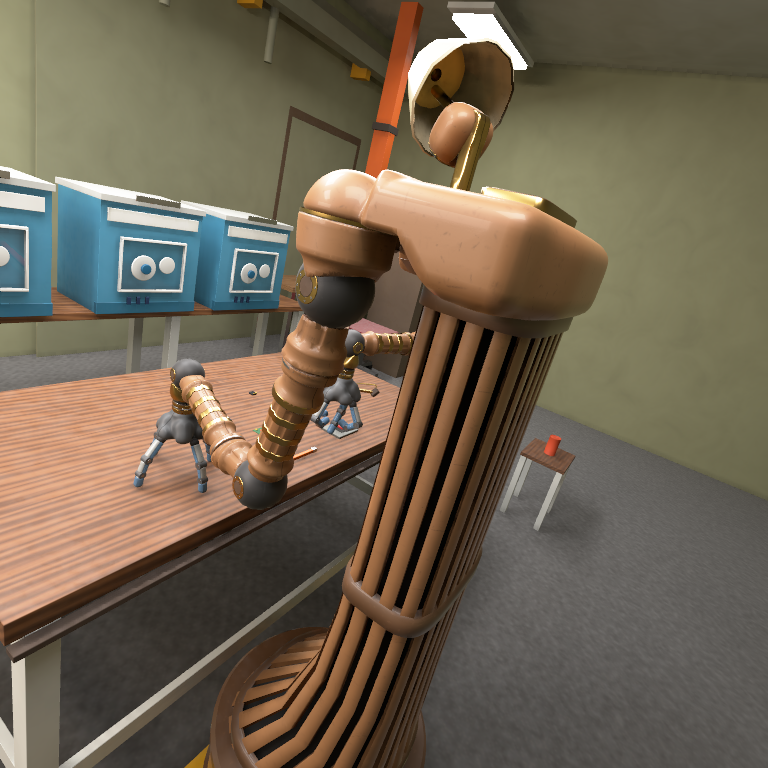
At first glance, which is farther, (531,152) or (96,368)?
(531,152)

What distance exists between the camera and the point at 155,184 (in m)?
3.736

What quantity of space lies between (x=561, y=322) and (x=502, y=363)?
17.6 cm

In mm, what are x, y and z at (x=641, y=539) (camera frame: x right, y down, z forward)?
(1755, 1060, 3184)

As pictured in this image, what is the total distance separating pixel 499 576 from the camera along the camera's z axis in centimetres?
246.7

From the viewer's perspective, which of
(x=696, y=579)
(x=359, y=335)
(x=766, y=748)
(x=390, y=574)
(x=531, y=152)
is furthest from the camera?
(x=531, y=152)

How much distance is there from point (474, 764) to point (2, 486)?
1.638m

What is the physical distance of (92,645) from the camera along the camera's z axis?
1609 millimetres

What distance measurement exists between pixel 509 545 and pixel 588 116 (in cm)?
435.9

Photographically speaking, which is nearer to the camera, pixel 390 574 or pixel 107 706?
pixel 390 574

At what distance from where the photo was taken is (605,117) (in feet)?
15.233

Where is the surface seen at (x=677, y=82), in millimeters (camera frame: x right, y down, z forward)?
(2700, -2774, 4298)

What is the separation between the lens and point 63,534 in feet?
3.298

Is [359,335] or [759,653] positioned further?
[759,653]

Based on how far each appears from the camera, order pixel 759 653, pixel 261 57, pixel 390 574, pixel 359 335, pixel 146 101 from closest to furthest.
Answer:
pixel 390 574, pixel 359 335, pixel 759 653, pixel 146 101, pixel 261 57

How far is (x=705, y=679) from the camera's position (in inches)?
84.57

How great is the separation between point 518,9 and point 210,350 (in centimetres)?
402.8

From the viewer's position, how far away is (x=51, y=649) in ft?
2.931

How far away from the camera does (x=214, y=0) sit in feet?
11.731

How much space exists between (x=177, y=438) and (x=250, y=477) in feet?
1.287

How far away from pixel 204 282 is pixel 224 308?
195 millimetres

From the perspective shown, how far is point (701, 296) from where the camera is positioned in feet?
14.613

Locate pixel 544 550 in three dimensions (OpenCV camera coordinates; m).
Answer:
(0.957, 0.993, 2.786)
